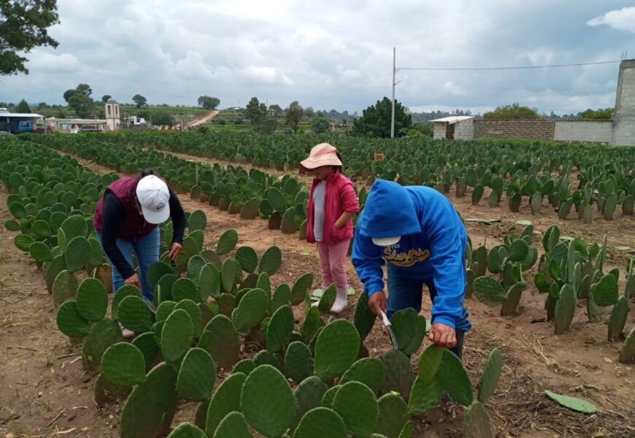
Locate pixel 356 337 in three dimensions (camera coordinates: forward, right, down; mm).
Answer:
(1892, 149, 452)

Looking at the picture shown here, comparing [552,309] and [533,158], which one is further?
[533,158]

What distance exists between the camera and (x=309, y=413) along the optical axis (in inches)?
56.6

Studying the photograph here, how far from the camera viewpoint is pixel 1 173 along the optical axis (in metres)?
8.09

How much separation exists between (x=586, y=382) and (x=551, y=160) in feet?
29.6

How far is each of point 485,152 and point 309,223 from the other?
1077 centimetres

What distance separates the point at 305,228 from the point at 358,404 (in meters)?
3.42

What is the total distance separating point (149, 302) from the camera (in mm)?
2842

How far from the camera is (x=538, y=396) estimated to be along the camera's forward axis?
7.66 ft

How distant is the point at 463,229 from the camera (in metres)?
2.06

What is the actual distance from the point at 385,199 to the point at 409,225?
4.9 inches

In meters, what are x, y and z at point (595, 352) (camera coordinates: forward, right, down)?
(2.74, 1.54, 0.74)

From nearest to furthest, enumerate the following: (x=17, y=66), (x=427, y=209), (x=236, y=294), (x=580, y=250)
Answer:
(x=427, y=209) → (x=236, y=294) → (x=580, y=250) → (x=17, y=66)

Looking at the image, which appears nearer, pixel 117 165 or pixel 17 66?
pixel 117 165

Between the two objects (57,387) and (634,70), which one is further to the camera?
(634,70)

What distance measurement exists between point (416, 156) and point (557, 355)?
888 centimetres

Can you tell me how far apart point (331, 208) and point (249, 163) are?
439 inches

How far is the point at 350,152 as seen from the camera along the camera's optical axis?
1323 centimetres

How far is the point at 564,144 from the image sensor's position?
1703 cm

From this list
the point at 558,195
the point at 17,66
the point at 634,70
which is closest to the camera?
the point at 558,195

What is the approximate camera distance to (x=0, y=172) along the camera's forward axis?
26.8ft

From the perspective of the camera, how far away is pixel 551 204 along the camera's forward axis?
271 inches

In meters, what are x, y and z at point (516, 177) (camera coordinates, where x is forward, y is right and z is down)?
(7.55, 3.03, -0.64)
